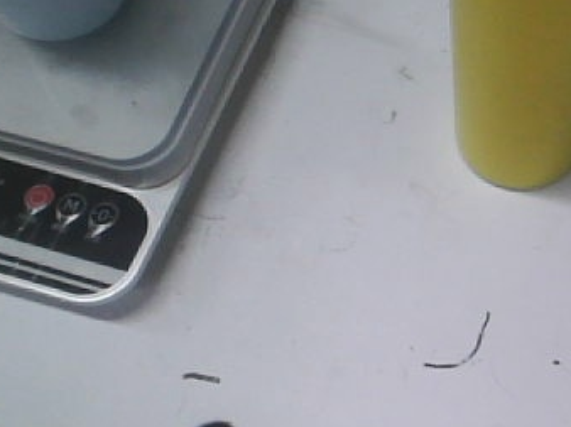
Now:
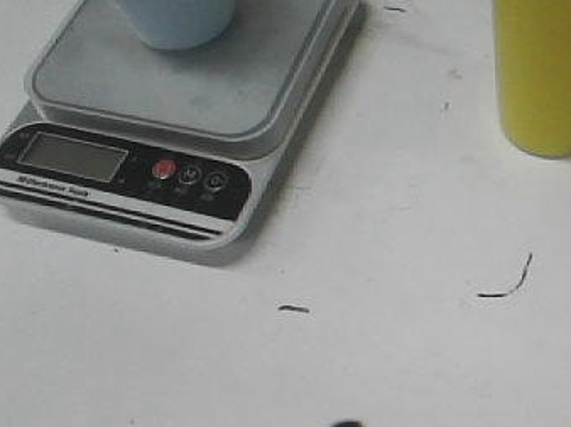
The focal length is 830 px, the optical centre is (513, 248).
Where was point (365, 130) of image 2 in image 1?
[294, 143]
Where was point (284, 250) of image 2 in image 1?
[191, 300]
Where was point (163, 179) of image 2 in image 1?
[37, 211]
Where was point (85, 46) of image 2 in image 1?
out of view
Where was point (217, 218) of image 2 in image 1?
[104, 265]
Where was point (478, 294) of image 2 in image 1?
[425, 364]
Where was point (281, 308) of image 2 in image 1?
[186, 375]
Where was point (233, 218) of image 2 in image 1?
[125, 266]
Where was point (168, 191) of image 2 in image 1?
[43, 228]
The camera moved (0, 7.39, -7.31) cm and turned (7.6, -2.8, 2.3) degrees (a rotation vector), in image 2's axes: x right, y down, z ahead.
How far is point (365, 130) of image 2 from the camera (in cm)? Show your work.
Match in image 1: (294, 143)
Lens distortion: small
With the camera's turn undone = (294, 143) rotated by (-7.6, 2.8, -2.3) degrees = (337, 262)
Parallax in y = 262 - 130 = 132 px
Pixels from centre = 262 - 248 = 14 px
Depth = (focal length * move down - pixels from centre * move ahead) / parallax = (830 * 7.39 - 14 * (-7.31)) / 132 = (6133.7 - (-102.34)) / 132 = 6236.04 / 132 = 47.2 cm
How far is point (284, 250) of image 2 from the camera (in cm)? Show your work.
Match in image 1: (191, 300)
Lens distortion: small
With the camera's turn undone = (191, 300) rotated by (-7.6, 2.8, -2.3) degrees = (236, 422)
Parallax in y = 422 - 250 = 172 px
Pixels from centre = 422 - 248 = 174 px
Depth = (focal length * move down - pixels from centre * move ahead) / parallax = (830 * 7.39 - 174 * (-7.31)) / 172 = (6133.7 - (-1271.94)) / 172 = 7405.64 / 172 = 43.1 cm
